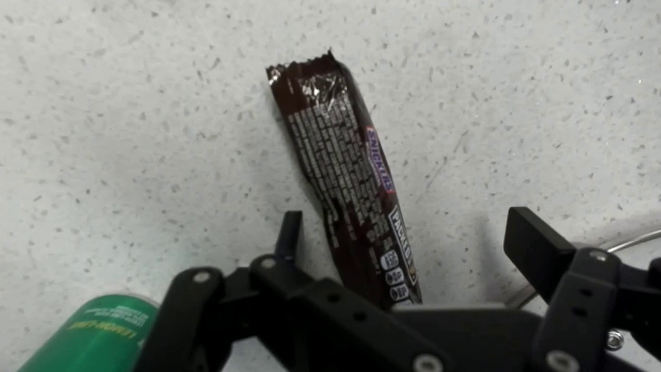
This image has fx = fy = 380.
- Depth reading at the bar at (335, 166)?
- about 14.7 cm
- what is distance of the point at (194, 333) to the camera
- about 8.5 cm
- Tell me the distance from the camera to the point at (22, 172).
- about 17.2 cm
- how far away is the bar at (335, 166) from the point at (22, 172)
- about 14.5 cm
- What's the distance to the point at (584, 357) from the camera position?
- about 6.9 cm
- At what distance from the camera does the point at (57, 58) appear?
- about 15.9 cm
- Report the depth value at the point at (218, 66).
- about 16.1 cm
